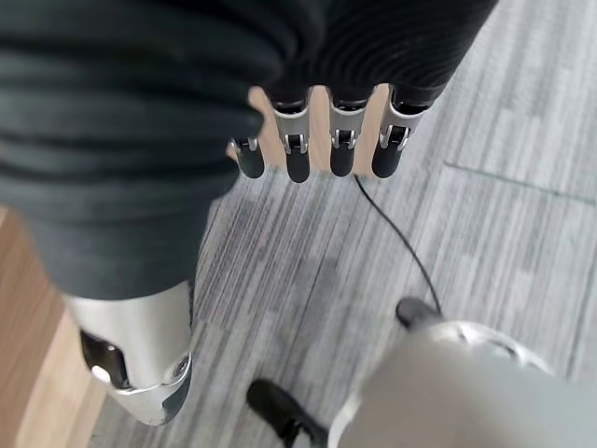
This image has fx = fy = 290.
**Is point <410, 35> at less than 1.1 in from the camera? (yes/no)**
no

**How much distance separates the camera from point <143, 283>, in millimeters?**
69

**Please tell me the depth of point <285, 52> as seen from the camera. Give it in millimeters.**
62

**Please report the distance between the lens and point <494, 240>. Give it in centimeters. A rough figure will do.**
58

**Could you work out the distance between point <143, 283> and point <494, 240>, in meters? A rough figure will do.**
0.68

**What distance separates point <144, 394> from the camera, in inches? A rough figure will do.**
3

